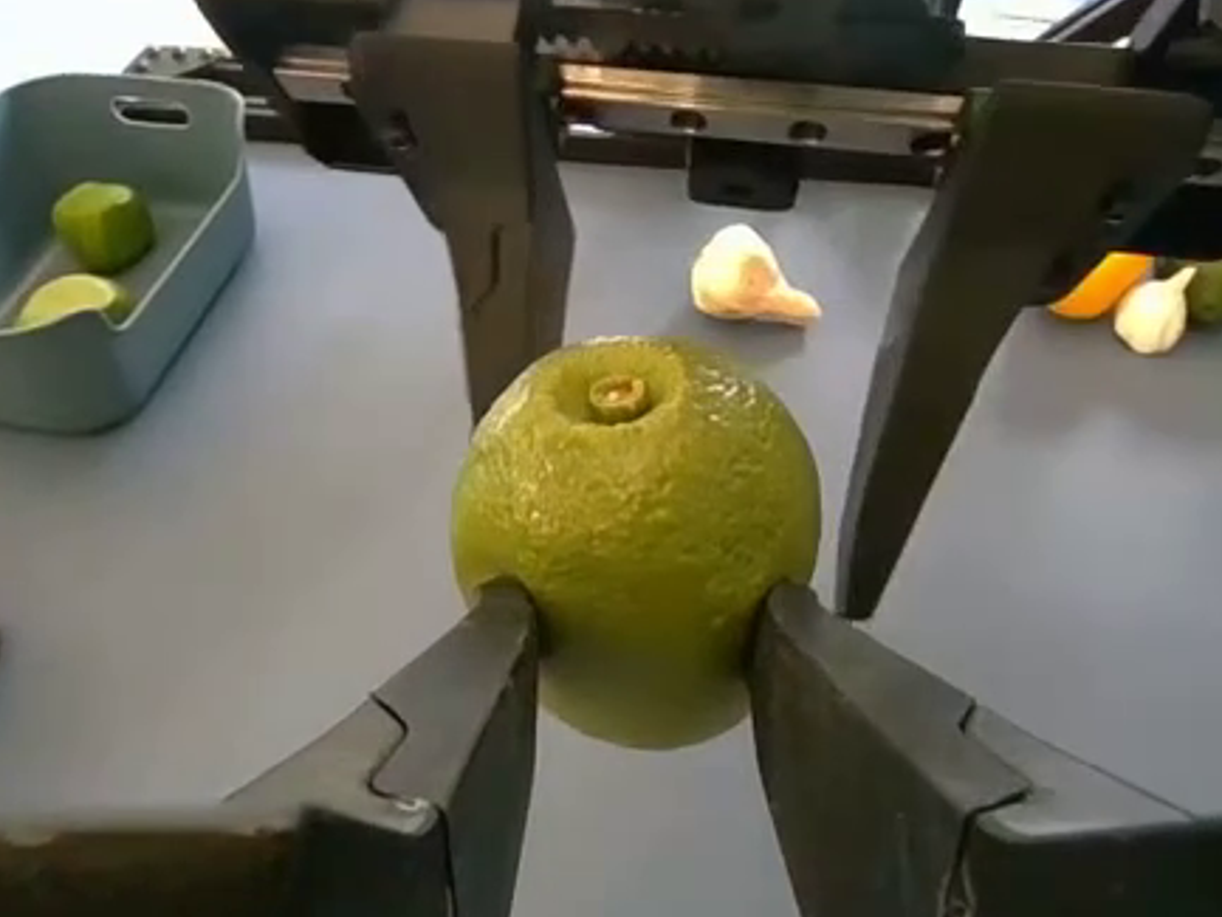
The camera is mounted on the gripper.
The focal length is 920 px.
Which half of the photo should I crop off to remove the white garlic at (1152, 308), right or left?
right
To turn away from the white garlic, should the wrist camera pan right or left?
left
